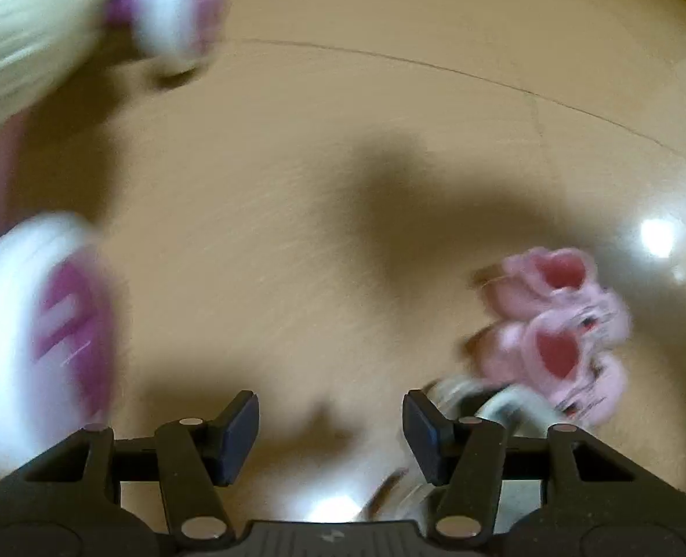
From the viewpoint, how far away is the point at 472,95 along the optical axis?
0.45m

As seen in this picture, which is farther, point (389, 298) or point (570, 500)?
point (389, 298)

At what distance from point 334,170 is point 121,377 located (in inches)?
9.28

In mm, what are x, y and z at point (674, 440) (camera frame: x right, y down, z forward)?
(312, 147, 298)

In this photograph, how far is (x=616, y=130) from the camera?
48.2 cm

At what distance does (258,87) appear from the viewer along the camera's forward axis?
40.0 centimetres

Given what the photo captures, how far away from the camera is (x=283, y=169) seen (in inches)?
14.00

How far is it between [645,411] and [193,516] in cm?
39.3

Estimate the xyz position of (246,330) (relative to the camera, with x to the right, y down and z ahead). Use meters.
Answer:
(-0.065, 0.035, 0.289)

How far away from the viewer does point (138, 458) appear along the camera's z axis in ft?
0.27

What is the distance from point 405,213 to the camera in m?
0.35

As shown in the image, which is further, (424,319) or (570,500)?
(424,319)

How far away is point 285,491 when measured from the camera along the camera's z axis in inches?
9.64

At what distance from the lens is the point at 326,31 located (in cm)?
46.6

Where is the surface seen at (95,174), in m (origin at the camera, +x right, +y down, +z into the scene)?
(-0.214, -0.093, 0.327)

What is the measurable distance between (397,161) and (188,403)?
0.27m

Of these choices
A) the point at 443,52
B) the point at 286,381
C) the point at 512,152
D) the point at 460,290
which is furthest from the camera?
the point at 443,52

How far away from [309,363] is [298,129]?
215mm

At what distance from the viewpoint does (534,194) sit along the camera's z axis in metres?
0.39

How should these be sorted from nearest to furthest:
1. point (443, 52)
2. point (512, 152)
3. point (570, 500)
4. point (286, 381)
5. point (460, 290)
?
point (570, 500) < point (286, 381) < point (460, 290) < point (512, 152) < point (443, 52)

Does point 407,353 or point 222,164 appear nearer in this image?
point 407,353

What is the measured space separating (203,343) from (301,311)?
0.07m

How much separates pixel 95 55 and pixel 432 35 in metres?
0.42
